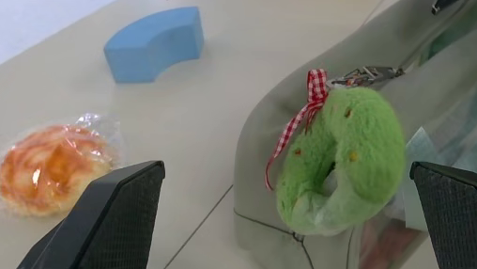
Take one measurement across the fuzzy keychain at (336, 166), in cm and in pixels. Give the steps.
Actual span ≈ 6.6 cm
Edges: (307, 235), (371, 89)
Span in pixels = √((371 − 307)² + (235 − 89)²) = 159 px
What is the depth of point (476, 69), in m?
0.19
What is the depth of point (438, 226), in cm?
9.0
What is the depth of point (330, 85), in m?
0.16
